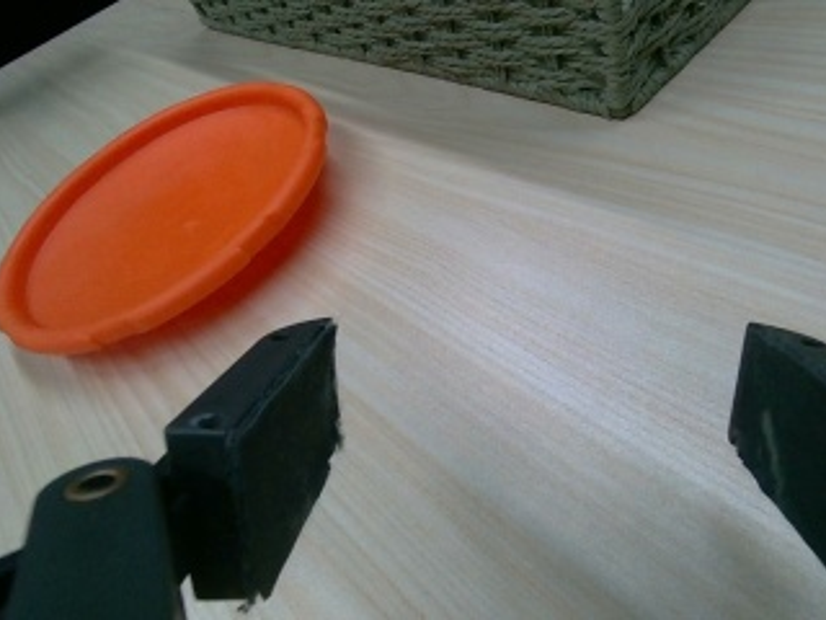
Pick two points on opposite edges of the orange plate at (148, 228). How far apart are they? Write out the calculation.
Physical size ≈ 14.3 cm
Edge pixels: (8, 331), (315, 100)
Apparent size = √((315 - 8)² + (331 - 100)²) = 384 px
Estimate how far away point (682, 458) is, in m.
0.126
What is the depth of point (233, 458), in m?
0.063
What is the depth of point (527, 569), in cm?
12.0
